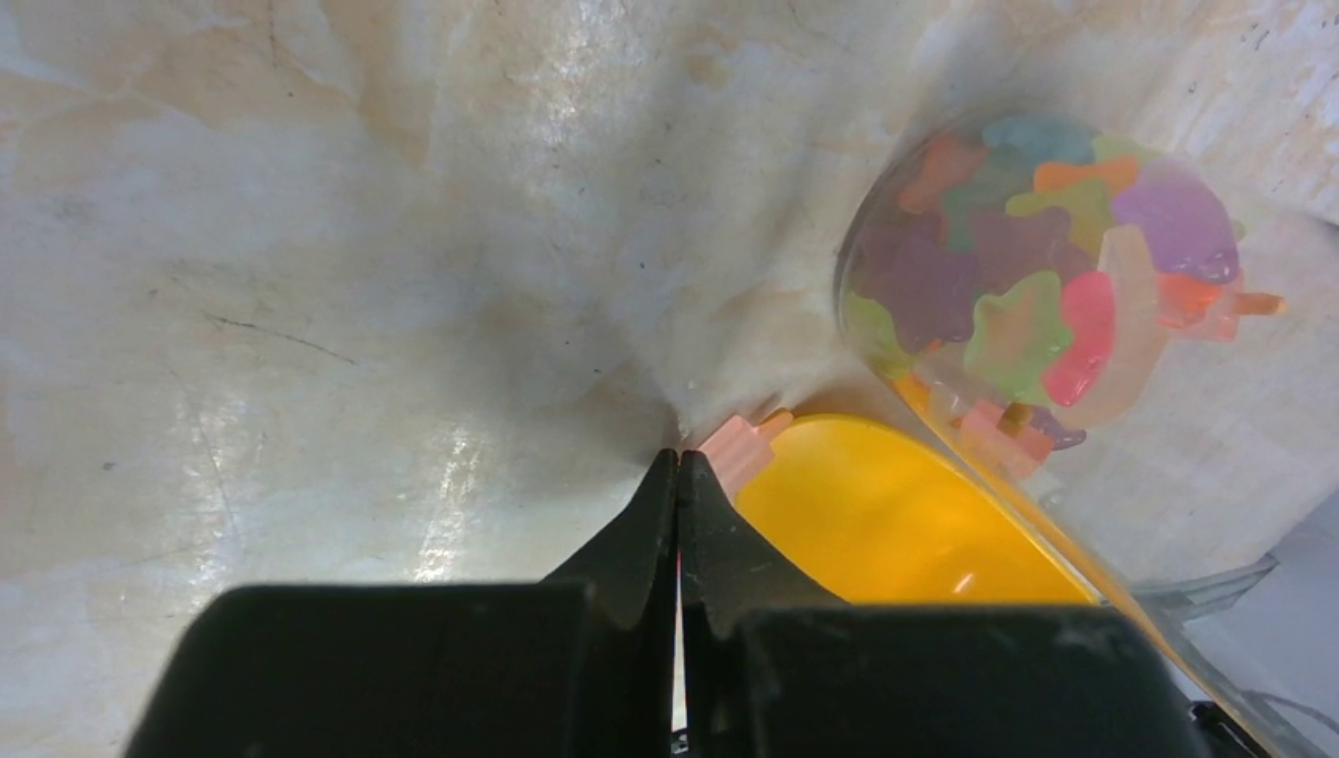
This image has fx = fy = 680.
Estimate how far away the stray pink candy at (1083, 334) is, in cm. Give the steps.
True size ≈ 2.2 cm
Edge pixels: (1067, 404), (1098, 272)
Size in the image = √((1098 − 1067)² + (404 − 272)²) = 136 px
Depth = focal length × true size / size in the image = 680 × 2.2 / 136 = 11.0 cm
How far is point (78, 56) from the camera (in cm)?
6.9
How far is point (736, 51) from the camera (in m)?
0.100
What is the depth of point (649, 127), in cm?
10.2
